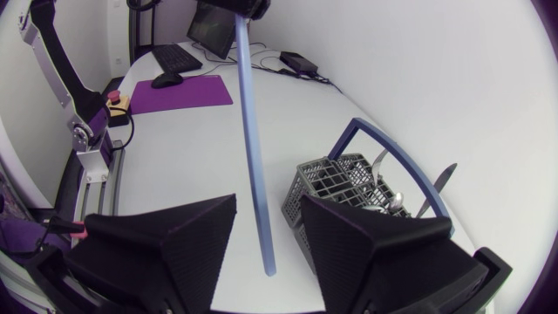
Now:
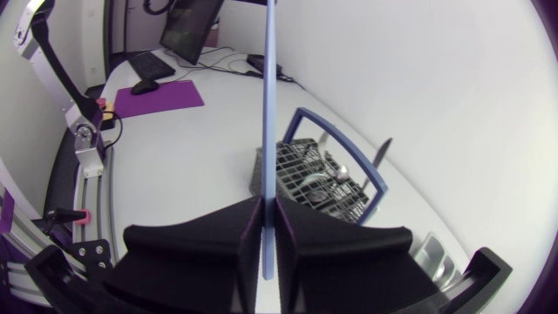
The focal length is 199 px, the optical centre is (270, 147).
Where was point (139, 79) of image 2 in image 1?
[161, 72]
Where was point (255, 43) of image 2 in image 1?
[288, 40]
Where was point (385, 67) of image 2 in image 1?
[431, 75]
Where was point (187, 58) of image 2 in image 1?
[216, 51]
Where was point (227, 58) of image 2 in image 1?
[259, 54]
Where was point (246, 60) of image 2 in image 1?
[279, 58]
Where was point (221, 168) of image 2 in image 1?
[248, 181]
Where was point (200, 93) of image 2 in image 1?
[229, 90]
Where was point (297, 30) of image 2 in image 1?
[335, 29]
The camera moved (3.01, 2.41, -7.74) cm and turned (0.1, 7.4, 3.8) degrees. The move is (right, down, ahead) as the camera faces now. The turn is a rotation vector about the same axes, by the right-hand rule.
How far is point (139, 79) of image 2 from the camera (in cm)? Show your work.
In image 1: (161, 72)
Lens distortion: too large to triangulate
Depth by eye ≈ 73.9 cm
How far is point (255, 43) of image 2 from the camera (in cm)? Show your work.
In image 1: (288, 40)
Lens distortion: too large to triangulate
Depth by eye ≈ 137.4 cm
